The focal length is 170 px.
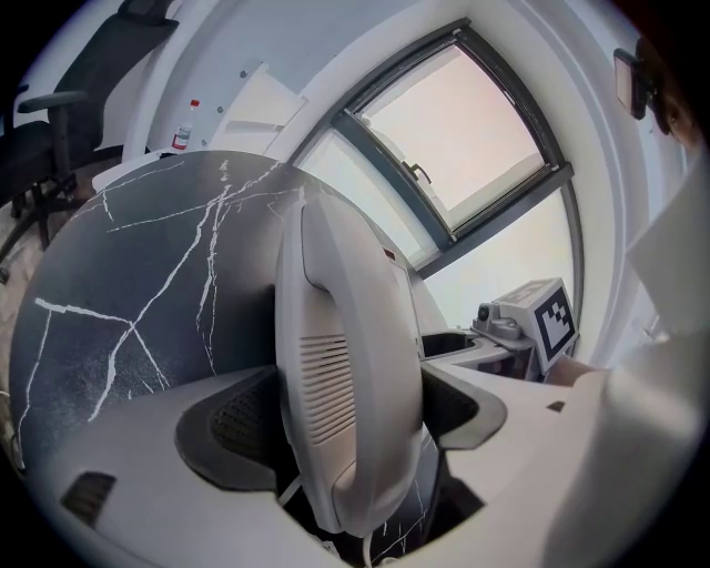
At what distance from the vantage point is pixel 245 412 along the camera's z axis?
0.066 meters

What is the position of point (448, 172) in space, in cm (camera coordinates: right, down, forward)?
(47.7, -56.4, 68.0)

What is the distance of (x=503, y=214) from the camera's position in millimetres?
625

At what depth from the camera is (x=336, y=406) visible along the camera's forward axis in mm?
92

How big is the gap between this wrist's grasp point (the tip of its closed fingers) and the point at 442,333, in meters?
0.142

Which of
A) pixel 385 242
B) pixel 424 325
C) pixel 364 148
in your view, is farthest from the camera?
pixel 364 148

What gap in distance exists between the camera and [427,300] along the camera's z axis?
20.76 inches

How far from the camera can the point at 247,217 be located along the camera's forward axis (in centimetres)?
15.1

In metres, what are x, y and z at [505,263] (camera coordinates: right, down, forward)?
(0.944, -0.133, 0.828)

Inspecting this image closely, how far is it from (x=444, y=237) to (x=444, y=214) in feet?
0.431

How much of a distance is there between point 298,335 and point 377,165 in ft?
2.793

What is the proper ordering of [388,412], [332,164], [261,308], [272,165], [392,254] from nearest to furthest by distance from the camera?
[388,412]
[261,308]
[392,254]
[272,165]
[332,164]

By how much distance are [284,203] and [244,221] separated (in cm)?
8.7

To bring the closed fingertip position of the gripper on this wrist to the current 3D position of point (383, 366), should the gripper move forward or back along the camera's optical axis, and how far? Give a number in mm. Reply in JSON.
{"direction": "back", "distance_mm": 41}

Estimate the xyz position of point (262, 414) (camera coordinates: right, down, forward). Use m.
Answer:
(-0.055, 0.078, 0.078)

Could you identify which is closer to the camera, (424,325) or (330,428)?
(330,428)

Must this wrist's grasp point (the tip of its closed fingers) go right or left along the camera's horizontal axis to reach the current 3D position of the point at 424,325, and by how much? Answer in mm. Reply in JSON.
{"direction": "right", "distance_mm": 161}

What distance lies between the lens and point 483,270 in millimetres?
884

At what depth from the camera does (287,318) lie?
9.5 cm

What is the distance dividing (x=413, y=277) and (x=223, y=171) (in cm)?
53.0

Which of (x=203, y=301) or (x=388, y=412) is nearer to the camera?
(x=388, y=412)

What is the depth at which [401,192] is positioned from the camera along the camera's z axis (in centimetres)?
73.0

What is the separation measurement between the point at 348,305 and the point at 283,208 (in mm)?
198

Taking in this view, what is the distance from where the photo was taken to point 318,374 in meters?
0.090

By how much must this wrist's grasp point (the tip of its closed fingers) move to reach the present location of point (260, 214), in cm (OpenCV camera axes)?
(-11.4, -13.3, 5.7)

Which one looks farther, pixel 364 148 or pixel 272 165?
pixel 364 148

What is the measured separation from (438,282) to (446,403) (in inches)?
41.12
